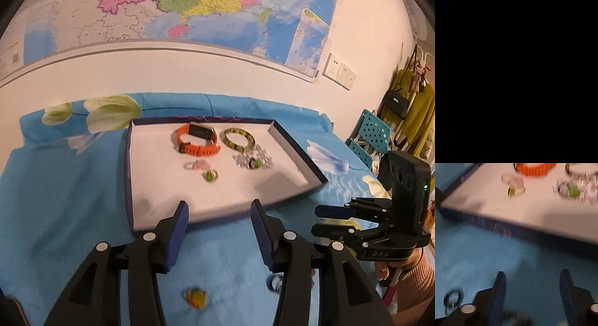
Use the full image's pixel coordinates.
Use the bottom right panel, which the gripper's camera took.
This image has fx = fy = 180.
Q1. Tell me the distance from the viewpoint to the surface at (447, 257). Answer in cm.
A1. About 21.0cm.

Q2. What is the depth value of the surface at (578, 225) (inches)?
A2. About 7.0in from the camera.

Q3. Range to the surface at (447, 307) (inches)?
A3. About 6.5in.

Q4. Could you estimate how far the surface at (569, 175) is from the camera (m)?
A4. I'd estimate 0.228m.

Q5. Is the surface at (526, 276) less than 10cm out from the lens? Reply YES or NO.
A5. NO

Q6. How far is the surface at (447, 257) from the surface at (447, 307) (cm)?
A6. Around 6.8cm.

